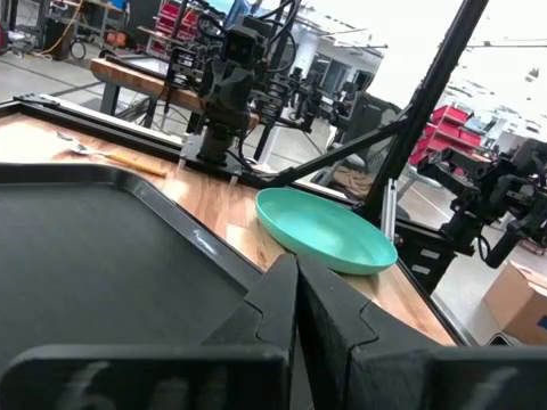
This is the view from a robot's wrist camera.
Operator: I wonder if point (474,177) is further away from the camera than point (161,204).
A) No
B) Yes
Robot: B) Yes
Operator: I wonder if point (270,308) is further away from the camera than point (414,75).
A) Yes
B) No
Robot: B) No
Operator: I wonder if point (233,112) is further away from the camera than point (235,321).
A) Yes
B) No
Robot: A) Yes
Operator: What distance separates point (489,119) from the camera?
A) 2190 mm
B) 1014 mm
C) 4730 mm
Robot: C) 4730 mm
